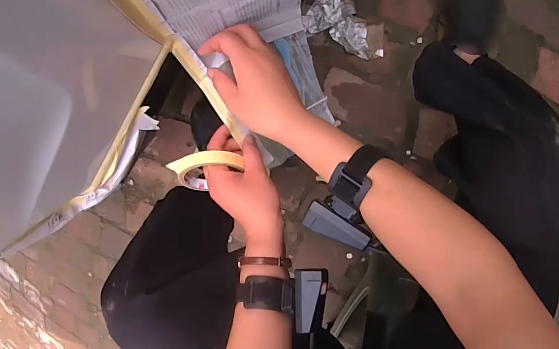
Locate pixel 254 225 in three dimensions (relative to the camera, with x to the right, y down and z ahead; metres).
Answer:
(-0.028, 0.056, 0.400)

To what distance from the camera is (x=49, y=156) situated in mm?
290

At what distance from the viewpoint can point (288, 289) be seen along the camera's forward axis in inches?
15.03

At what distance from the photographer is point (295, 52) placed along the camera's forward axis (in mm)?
462

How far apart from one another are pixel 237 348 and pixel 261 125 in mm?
231

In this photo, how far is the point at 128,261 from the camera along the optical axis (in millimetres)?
444

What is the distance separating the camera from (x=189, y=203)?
24.45 inches

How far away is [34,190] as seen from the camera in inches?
11.82

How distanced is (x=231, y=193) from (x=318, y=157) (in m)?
0.12

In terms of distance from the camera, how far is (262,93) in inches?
13.87

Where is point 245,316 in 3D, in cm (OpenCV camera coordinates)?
(-3.6, 14.9, 36.3)

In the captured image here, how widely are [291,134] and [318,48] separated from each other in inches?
19.12

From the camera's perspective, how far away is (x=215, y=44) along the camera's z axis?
1.231 ft

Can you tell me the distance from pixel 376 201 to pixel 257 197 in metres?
0.14

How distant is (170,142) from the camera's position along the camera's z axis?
889 mm

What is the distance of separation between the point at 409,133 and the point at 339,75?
0.636ft

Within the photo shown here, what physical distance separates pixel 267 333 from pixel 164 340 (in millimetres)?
115

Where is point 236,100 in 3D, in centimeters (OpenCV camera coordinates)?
(-4.3, -7.5, 36.5)
